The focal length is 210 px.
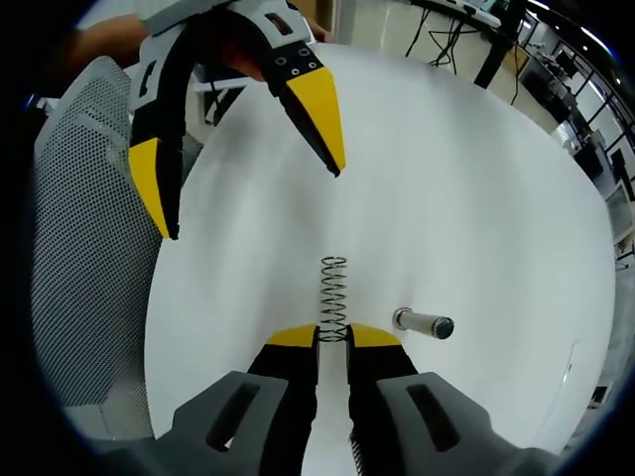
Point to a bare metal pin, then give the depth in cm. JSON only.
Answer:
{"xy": [423, 322], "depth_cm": 9.4}

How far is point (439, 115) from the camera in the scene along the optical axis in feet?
0.655

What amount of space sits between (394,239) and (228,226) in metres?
0.129

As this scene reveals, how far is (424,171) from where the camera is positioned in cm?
17.2

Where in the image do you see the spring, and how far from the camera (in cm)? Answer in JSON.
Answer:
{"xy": [334, 290], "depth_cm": 14.2}

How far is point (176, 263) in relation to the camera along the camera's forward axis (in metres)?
0.146

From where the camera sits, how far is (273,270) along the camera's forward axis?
0.477 ft

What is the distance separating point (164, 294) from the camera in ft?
0.451

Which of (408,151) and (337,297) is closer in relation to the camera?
(337,297)

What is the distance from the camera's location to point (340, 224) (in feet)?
0.511

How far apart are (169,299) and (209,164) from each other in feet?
0.429

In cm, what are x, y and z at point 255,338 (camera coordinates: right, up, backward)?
(-4.9, -7.3, -13.1)

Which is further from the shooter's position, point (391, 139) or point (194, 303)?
point (391, 139)

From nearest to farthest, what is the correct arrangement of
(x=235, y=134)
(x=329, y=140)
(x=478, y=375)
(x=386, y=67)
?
(x=329, y=140) < (x=478, y=375) < (x=235, y=134) < (x=386, y=67)

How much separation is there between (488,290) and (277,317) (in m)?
0.177

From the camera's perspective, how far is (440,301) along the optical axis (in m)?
0.139

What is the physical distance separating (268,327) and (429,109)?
28.4 cm

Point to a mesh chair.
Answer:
(84, 248)

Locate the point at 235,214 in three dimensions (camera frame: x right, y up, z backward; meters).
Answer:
(-0.072, 0.017, -0.158)

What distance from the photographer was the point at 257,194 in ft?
0.535
